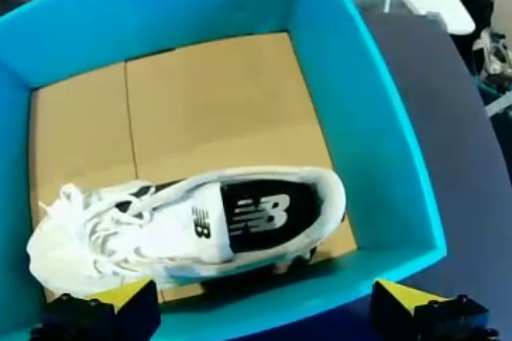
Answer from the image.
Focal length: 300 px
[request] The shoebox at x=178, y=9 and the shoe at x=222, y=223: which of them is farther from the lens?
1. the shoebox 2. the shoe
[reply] 1.
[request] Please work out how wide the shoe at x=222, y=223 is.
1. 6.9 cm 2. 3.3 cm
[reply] 1.
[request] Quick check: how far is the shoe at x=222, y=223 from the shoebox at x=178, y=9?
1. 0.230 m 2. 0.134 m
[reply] 1.
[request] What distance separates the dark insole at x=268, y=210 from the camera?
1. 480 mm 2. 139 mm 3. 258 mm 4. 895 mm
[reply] 3.
